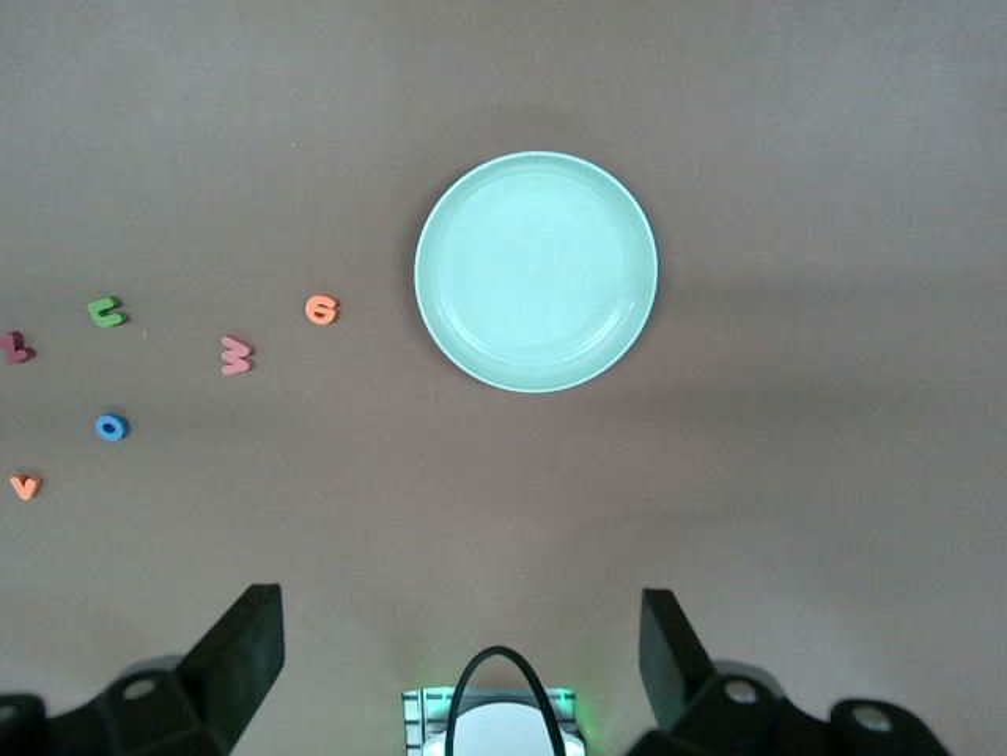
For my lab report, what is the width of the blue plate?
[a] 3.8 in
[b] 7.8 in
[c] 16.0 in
b
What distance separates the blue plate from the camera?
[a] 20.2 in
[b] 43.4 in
a
